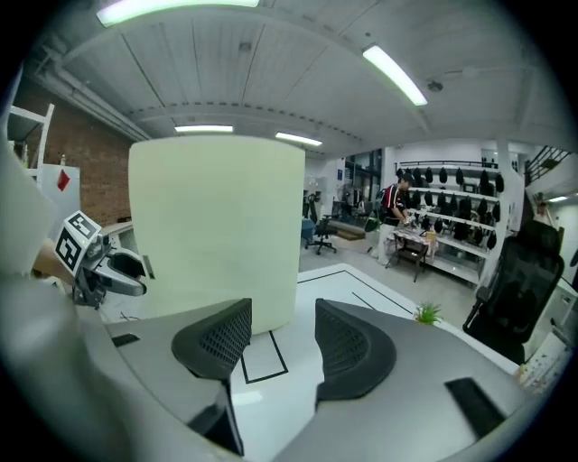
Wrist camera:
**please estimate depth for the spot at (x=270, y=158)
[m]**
The depth is 0.163 m.

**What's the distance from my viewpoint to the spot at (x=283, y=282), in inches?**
Estimated at 8.8 in.

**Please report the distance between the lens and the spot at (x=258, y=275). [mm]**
The spot at (x=258, y=275) sits about 197 mm away.

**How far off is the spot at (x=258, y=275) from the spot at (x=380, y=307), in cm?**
Just about 33.0 cm.

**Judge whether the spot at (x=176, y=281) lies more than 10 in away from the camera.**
No

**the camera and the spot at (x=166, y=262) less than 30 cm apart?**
Yes

